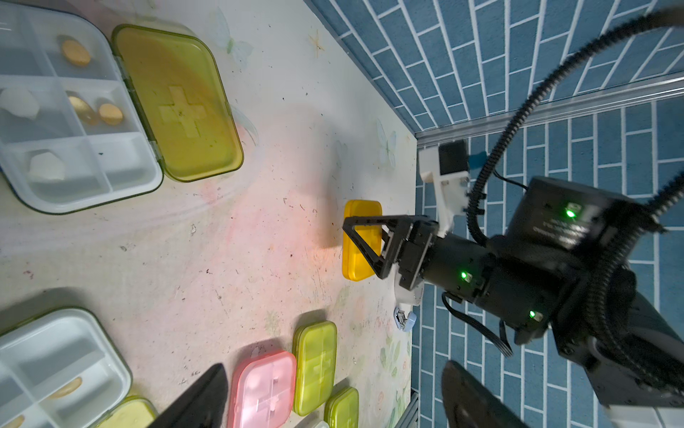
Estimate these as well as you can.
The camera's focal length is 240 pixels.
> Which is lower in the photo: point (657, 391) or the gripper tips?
point (657, 391)
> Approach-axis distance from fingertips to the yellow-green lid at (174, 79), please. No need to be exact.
roughly 16 cm
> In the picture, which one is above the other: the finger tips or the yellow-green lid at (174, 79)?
the yellow-green lid at (174, 79)
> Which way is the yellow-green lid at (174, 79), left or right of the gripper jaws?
left
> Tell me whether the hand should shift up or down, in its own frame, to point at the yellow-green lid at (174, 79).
up
